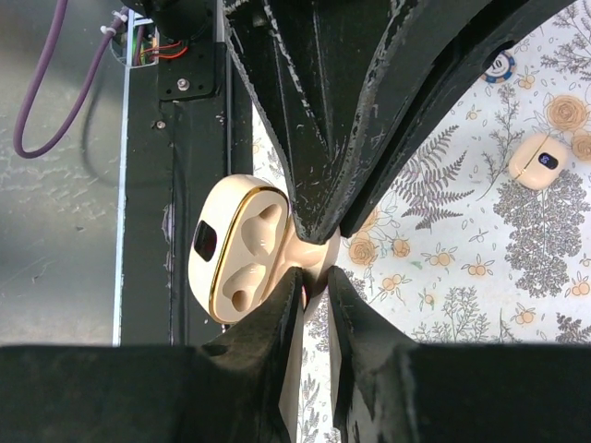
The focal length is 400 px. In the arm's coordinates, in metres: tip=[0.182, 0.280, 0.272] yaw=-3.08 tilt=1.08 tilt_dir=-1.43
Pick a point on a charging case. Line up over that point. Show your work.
Charging case: at (247, 245)
Where the gripper would land: (315, 275)
Gap right in the picture ≈ -0.023 m
Gap up in the picture ≈ 0.010 m
Picture right, in the arm's axes = (cos(yaw), sin(yaw)) = (cos(-3.08), sin(-3.08)) = (-0.998, -0.062)
Picture up, in the arm's axes = (-sin(yaw), cos(yaw)) = (0.062, -0.998)
Move = gap right × picture right + gap up × picture up = -0.023 × (-0.998, -0.062) + 0.010 × (0.062, -0.998) = (0.024, -0.009) m
Target = tip + move = (0.182, 0.280) + (0.024, -0.009) = (0.206, 0.271) m
Length of the move = √(0.024² + (-0.009)²) = 0.026 m
Lined up before the move (within 0.02 m)? 0.026 ≥ 0.02, so no
